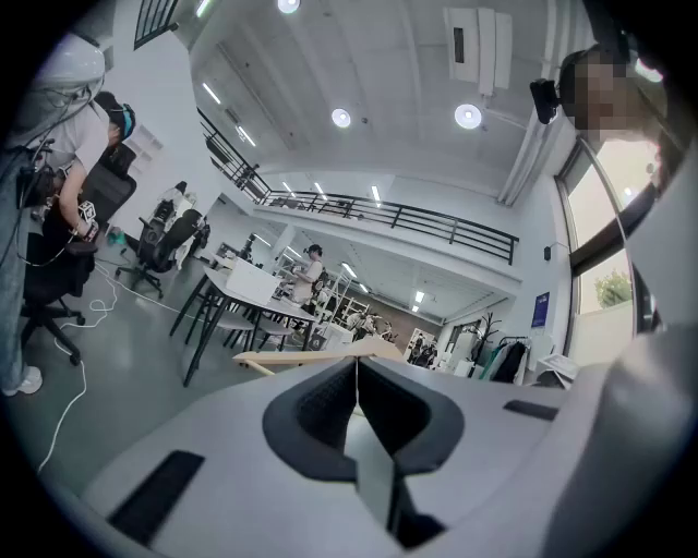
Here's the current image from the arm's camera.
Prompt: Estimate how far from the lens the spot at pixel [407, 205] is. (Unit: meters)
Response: 3.648 m, roughly.

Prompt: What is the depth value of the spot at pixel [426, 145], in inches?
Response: 146.3 in or so.

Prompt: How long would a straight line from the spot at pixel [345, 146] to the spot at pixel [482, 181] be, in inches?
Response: About 176.8 in.

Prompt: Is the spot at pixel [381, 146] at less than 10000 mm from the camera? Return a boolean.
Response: True

